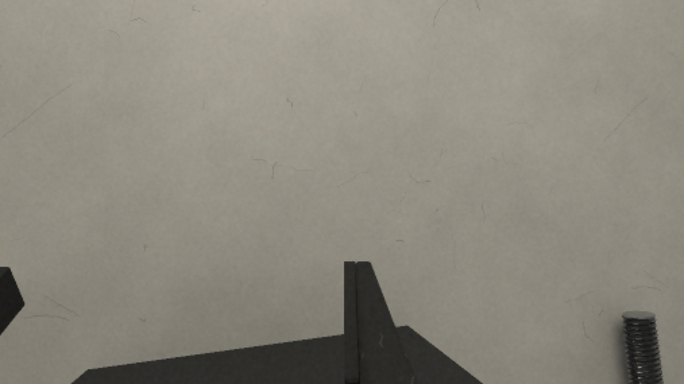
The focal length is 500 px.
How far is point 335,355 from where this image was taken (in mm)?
211

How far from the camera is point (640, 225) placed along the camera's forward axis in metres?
0.273

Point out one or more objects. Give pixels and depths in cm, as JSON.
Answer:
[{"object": "bolt", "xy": [644, 367], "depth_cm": 25.0}]

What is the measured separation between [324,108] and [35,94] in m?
0.134

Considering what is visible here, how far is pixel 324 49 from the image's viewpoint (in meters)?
0.251

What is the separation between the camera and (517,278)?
0.855 feet

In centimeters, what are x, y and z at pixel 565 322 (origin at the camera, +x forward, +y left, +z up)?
(26.3, -11.9, -6.9)

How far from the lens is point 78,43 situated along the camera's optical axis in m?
0.234

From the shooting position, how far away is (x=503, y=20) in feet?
0.876

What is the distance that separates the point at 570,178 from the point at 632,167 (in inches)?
1.52

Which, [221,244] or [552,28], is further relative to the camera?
[552,28]

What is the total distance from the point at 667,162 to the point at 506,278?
11.7cm

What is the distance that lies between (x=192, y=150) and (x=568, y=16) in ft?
0.709

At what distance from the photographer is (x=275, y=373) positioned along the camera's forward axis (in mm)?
194

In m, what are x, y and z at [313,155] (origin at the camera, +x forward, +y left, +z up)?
(0.248, 0.014, 0.018)

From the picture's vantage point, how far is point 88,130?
233mm
